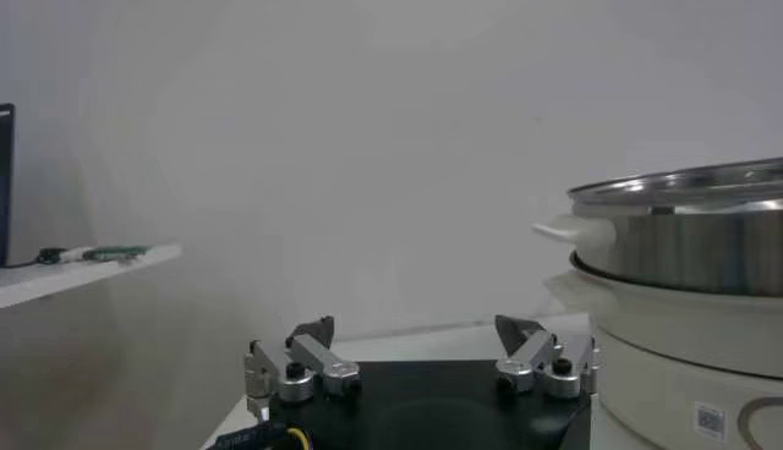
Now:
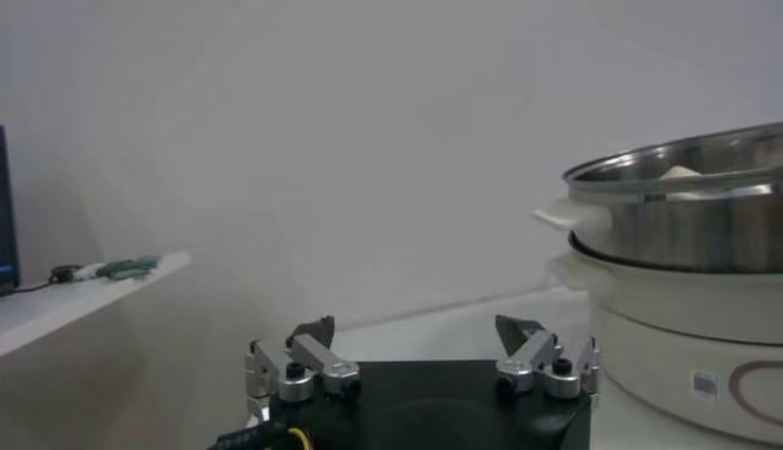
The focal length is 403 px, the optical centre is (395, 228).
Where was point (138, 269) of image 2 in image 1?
[125, 253]
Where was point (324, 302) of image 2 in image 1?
[315, 311]
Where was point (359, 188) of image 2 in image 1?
[360, 197]
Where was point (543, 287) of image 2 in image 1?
[543, 315]
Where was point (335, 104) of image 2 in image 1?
[344, 111]
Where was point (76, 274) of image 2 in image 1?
[63, 256]
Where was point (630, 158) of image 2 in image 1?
[639, 183]
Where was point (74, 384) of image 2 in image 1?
[50, 375]
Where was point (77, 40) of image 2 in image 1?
[99, 31]
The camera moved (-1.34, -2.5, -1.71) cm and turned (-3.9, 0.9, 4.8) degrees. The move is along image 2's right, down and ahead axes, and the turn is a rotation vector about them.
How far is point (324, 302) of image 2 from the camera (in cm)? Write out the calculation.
In image 1: (315, 311)
Lens distortion: small
Corrected for the turn = (315, 311) rotated by (3.9, -0.9, -4.8) degrees = (315, 290)
Parallax in y = 290 - 302 = -12 px
Pixels from centre = 290 - 228 = 62 px
Depth = (focal length * move down - pixels from centre * move ahead) / parallax = (403 * (-2.5) - 62 * (-1.71)) / (-12) = (-1007.5 - (-106.02)) / (-12) = -901.48 / (-12) = 75.1 cm
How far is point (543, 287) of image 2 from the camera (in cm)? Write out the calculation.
In image 1: (543, 315)
Lens distortion: small
Corrected for the turn = (543, 315) rotated by (3.9, -0.9, -4.8) degrees = (540, 274)
Parallax in y = 274 - 287 = -13 px
Pixels from centre = 274 - 228 = 46 px
Depth = (focal length * move down - pixels from centre * move ahead) / parallax = (403 * (-2.5) - 46 * (-1.71)) / (-13) = (-1007.5 - (-78.66)) / (-13) = -928.84 / (-13) = 71.4 cm
